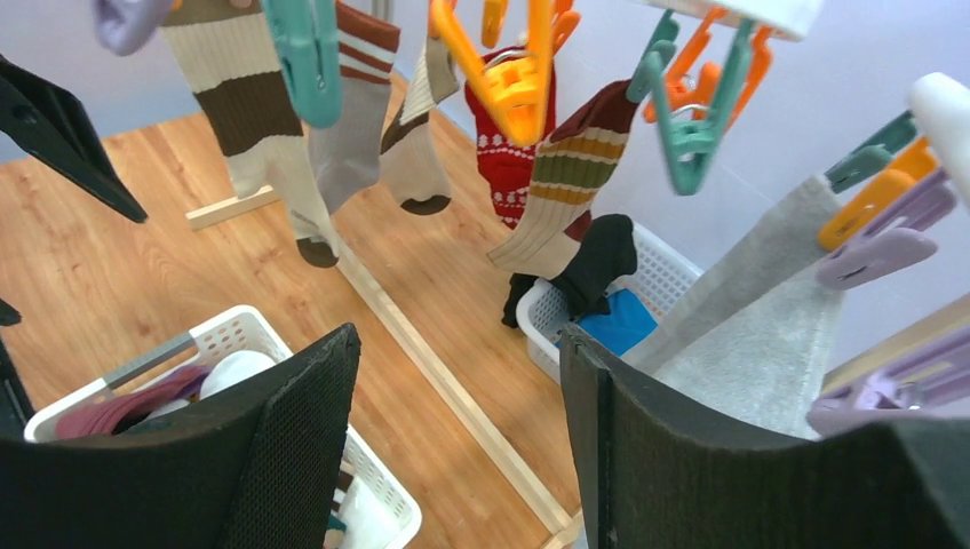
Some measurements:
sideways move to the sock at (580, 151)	8.7 cm to the right
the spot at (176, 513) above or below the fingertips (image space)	below
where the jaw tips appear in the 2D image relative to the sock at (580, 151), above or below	below
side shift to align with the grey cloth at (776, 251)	17.7 cm to the right
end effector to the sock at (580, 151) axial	25.5 cm
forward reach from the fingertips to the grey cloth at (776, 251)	11.2 cm
